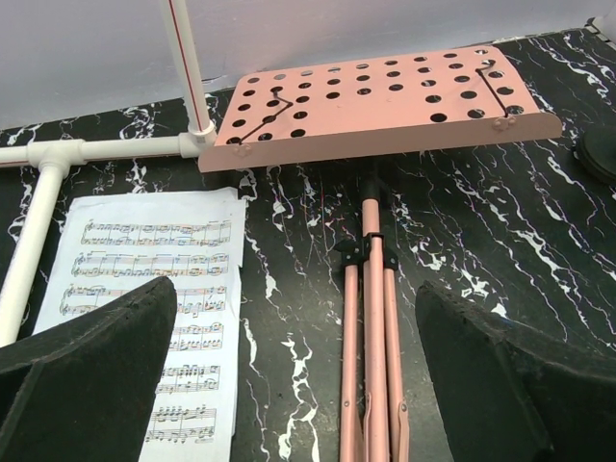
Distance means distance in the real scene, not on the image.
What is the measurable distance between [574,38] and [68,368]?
959mm

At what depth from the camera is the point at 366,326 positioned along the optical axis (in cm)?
39.7

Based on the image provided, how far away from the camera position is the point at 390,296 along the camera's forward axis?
433mm

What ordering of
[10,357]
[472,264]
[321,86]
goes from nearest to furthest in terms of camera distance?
1. [10,357]
2. [472,264]
3. [321,86]

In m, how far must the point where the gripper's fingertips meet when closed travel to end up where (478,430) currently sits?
0.074

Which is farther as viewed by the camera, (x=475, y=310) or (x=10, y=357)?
(x=475, y=310)

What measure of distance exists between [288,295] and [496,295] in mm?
229

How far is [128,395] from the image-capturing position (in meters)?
0.107

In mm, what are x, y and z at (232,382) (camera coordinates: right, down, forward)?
(-71, 142, 387)

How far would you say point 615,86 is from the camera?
0.691 meters

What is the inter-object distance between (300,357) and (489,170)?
0.363 m

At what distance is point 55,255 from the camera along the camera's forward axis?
0.470 meters

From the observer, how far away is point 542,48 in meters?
0.751

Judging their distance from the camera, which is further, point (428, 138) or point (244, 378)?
point (428, 138)

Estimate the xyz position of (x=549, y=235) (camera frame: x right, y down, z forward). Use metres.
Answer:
(0.294, 0.005, 0.509)

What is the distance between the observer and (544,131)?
436mm

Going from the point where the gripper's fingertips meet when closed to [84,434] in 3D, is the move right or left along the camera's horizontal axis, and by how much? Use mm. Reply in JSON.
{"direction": "left", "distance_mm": 42}

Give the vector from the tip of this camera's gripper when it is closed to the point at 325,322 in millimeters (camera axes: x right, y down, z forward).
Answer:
(23, 77, 286)

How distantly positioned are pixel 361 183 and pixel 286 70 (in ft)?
0.889

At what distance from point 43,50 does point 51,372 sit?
630 millimetres

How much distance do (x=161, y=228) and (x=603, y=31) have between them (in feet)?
3.004

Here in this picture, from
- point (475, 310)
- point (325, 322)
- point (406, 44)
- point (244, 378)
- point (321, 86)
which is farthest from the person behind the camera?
point (406, 44)

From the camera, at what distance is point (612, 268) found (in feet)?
1.589

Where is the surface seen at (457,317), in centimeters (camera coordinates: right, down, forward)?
(3.9, 2.3, 11.0)

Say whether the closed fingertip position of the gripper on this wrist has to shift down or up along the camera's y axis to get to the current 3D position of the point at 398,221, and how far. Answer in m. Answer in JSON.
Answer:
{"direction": "up", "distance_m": 0.030}

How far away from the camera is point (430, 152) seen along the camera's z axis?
1.924ft

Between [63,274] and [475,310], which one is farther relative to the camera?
[63,274]
